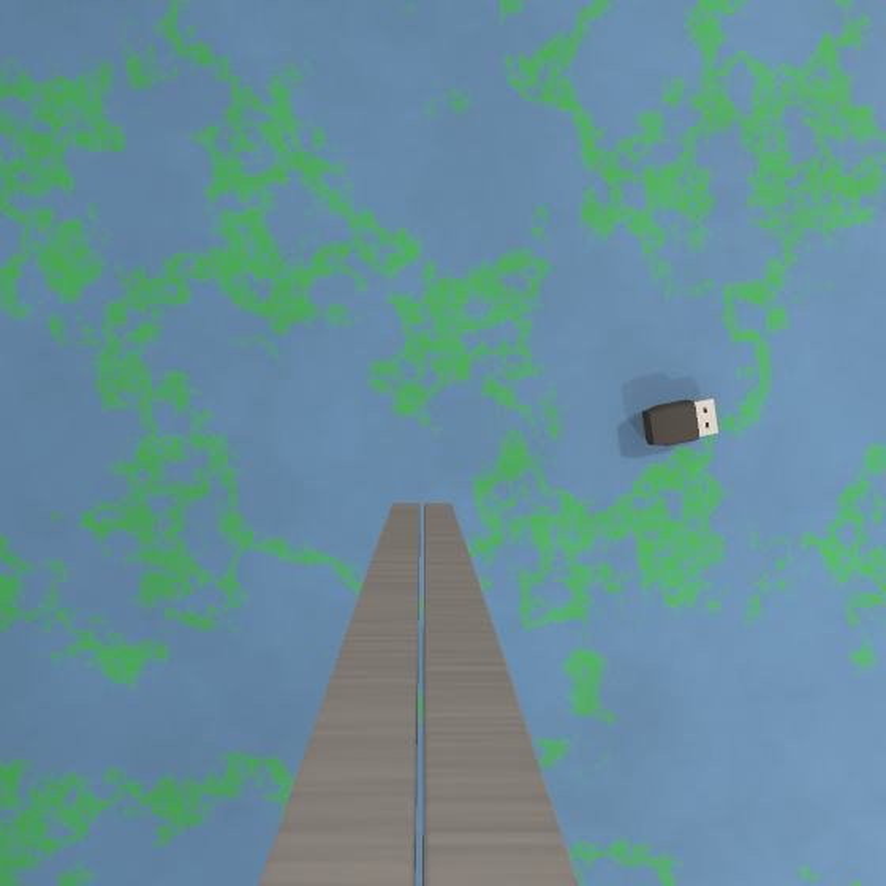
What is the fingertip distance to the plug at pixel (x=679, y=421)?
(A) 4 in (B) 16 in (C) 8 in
C
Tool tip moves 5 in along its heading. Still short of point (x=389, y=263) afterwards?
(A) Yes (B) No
A
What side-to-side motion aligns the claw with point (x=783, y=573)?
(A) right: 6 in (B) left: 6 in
A
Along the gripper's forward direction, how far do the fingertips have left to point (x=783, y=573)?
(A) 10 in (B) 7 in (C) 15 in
B
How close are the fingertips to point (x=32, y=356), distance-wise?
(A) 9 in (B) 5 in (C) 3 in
A
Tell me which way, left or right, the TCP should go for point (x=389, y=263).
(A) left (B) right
A
